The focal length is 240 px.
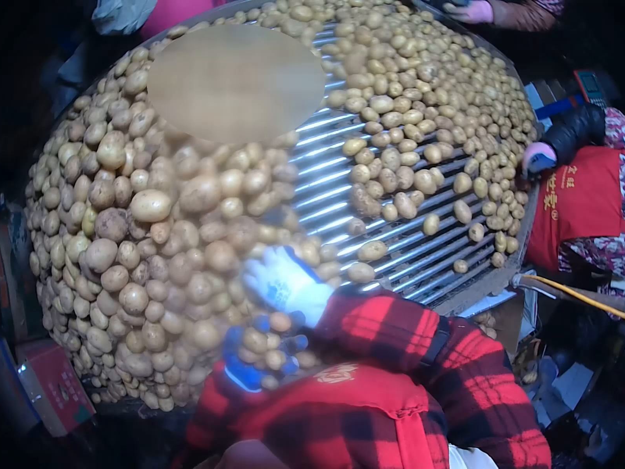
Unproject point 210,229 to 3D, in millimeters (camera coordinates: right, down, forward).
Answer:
(-154, -8, 339)

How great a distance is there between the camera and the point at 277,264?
0.34 metres

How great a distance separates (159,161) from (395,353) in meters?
0.45

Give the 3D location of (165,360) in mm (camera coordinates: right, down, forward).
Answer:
(-264, 218, 321)

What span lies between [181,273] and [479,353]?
1.326 feet

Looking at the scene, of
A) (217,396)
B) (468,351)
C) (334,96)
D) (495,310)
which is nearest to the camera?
(468,351)

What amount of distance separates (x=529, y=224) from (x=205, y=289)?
2.570 feet

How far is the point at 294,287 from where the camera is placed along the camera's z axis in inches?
13.05

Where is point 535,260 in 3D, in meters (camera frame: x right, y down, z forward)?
(0.713, 0.078, 0.517)

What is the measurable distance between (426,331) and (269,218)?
1.023ft

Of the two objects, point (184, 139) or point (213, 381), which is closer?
point (213, 381)

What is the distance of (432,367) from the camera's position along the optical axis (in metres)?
0.25

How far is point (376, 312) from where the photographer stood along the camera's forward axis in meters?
0.29

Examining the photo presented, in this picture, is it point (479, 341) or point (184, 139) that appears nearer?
point (479, 341)

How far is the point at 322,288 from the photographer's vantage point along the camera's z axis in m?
0.34

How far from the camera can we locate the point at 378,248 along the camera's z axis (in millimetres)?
456

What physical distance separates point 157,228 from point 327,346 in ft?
1.23

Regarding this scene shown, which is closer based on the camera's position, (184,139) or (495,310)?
(184,139)

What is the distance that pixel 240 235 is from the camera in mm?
358

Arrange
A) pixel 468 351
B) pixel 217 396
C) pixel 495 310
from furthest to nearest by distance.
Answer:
pixel 495 310 → pixel 217 396 → pixel 468 351

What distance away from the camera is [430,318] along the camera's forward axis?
276 millimetres

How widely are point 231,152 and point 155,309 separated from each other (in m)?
0.28

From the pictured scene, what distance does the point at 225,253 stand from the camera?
1.121 feet
